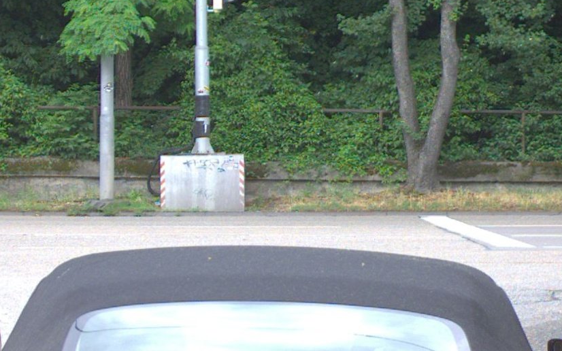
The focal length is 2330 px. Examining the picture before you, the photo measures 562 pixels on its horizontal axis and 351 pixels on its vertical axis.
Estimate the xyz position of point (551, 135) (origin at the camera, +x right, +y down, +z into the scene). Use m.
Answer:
(4.81, -0.71, 41.39)

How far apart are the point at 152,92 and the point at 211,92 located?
1496mm

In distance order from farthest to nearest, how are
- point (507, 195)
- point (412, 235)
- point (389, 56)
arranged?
point (389, 56) → point (507, 195) → point (412, 235)

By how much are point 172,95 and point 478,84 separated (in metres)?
5.60

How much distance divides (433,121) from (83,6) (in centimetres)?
636

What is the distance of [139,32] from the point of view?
3906 centimetres

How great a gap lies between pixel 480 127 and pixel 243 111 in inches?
165

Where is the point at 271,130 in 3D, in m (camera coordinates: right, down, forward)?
(-0.16, -0.79, 41.04)

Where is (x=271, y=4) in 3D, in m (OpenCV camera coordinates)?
(-0.18, -3.00, 41.18)

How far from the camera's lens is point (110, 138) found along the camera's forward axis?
4118 cm

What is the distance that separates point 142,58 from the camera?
41925 mm

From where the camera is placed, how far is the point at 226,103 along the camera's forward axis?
39891mm

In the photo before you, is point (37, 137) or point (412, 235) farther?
point (37, 137)

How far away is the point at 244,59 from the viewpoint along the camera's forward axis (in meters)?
41.2

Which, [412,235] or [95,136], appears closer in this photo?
[412,235]

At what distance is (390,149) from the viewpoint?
4107 cm

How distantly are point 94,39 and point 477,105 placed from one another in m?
6.90

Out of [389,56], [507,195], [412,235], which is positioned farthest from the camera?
[389,56]

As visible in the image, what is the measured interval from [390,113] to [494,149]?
6.46ft

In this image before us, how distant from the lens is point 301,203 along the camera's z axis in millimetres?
40170

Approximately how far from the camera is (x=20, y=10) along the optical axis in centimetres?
4363

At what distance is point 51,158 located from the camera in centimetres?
4087
